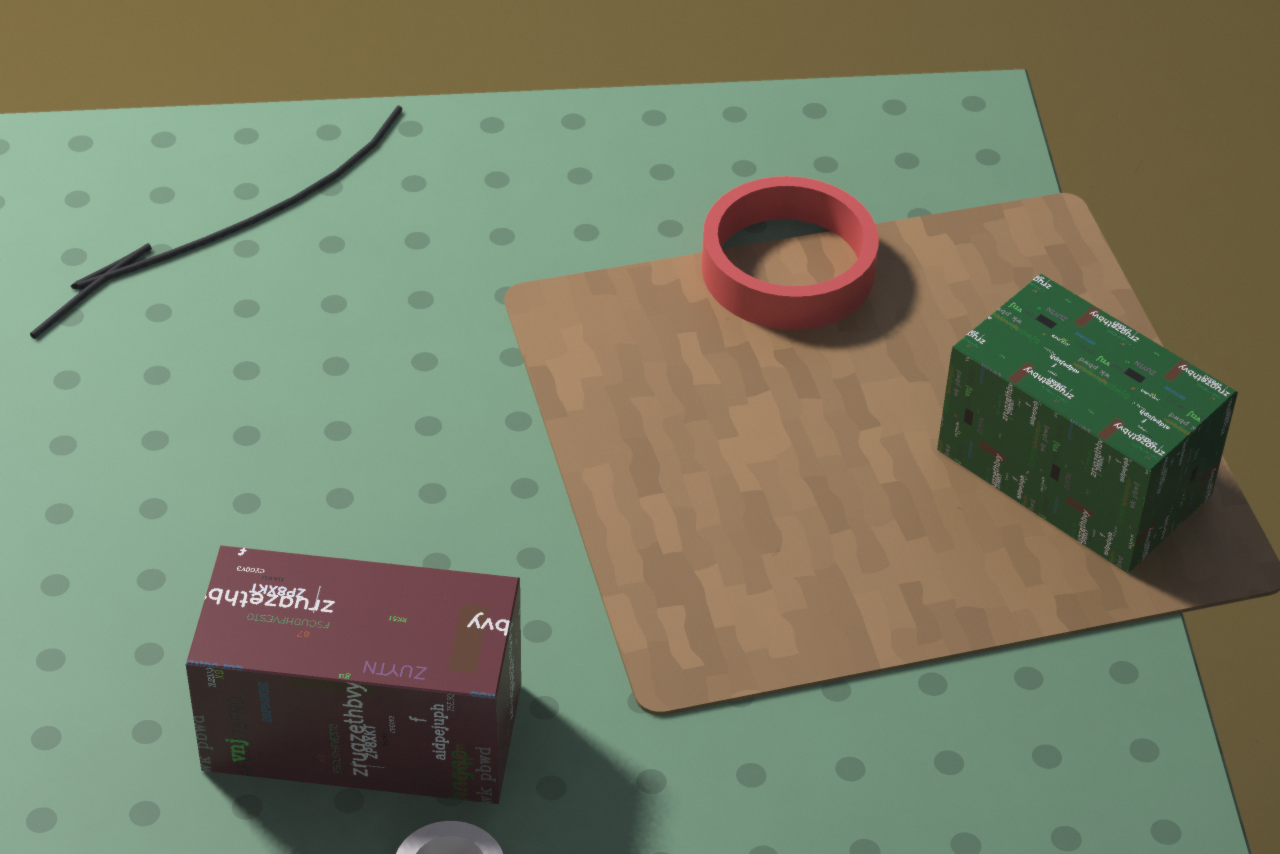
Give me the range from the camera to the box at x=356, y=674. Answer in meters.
The box at x=356, y=674 appears at a camera distance of 1.2 meters.
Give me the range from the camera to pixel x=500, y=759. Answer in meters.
Pixel x=500, y=759 appears at a camera distance of 1.3 meters.
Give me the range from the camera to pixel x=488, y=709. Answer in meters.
Pixel x=488, y=709 appears at a camera distance of 1.2 meters.
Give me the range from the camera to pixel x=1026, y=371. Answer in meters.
Pixel x=1026, y=371 appears at a camera distance of 1.4 meters.
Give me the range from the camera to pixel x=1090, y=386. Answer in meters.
Pixel x=1090, y=386 appears at a camera distance of 1.4 meters.
